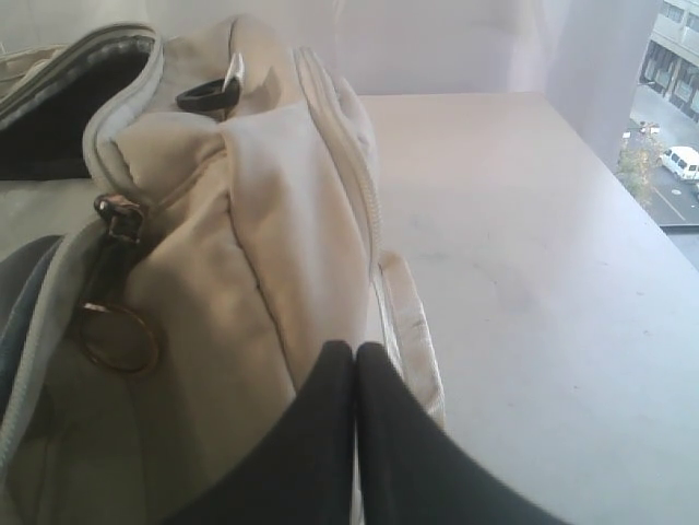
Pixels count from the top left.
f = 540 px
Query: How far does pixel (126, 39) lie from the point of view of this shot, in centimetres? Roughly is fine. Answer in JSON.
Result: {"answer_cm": 32}
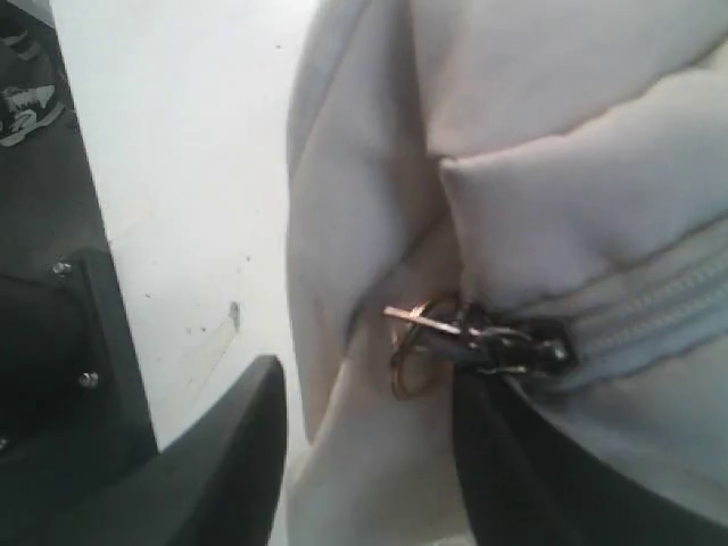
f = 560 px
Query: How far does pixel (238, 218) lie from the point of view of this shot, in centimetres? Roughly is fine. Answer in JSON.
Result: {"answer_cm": 32}
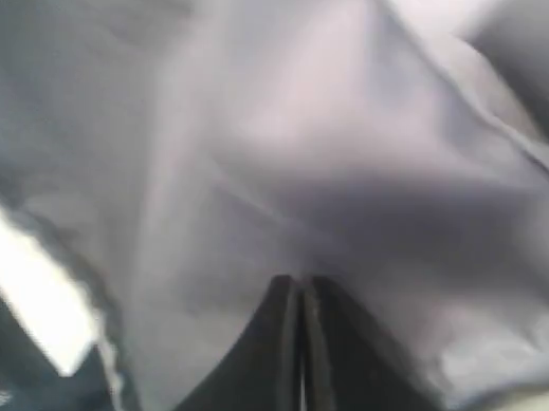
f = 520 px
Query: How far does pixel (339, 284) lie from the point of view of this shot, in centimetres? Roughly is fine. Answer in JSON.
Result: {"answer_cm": 12}
